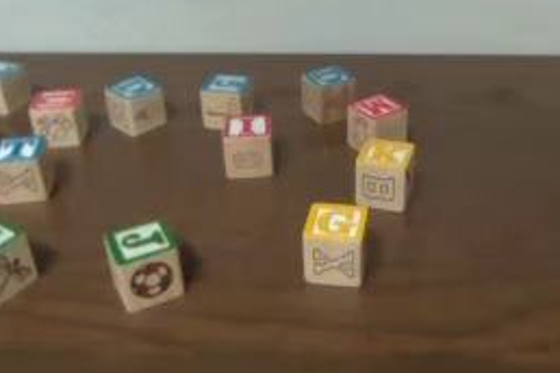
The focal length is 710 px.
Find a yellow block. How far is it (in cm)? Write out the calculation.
Pixel: (333, 217)
Opposite edges: (307, 223), (365, 223)
Size in the image = 365 − 307 = 58 px
Actual size ≈ 2.9 cm
Depth = focal length × actual size ÷ size in the image = 710 × 2.9 ÷ 58 = 35.5 cm
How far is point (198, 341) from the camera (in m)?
0.33
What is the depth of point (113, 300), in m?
0.35
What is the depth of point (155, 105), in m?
0.50
